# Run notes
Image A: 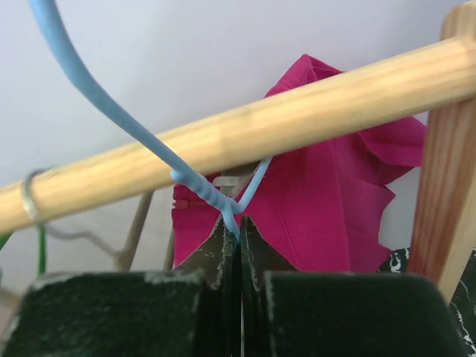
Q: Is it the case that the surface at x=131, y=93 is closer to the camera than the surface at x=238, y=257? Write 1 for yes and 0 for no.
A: 0
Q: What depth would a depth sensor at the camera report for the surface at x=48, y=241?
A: About 0.617 m.
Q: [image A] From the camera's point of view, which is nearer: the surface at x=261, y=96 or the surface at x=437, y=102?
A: The surface at x=437, y=102.
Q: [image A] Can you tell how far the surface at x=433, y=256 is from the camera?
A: About 0.226 m.
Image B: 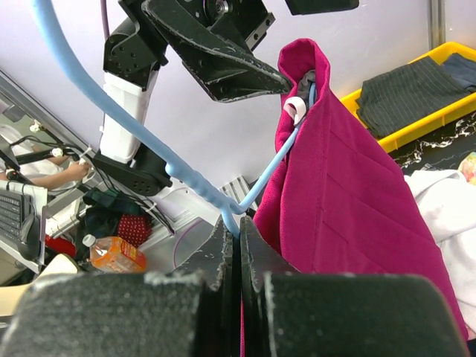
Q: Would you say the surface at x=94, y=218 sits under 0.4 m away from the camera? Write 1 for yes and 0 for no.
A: 0
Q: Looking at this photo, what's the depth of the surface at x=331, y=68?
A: About 0.841 m.
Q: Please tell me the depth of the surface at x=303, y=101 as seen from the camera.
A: About 0.210 m.
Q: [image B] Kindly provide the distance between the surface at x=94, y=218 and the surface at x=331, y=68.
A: About 0.915 m.
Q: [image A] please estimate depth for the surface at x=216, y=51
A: About 0.347 m.
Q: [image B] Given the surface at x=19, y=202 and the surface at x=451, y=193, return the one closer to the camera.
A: The surface at x=451, y=193.
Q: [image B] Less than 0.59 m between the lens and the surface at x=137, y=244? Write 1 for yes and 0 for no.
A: 0
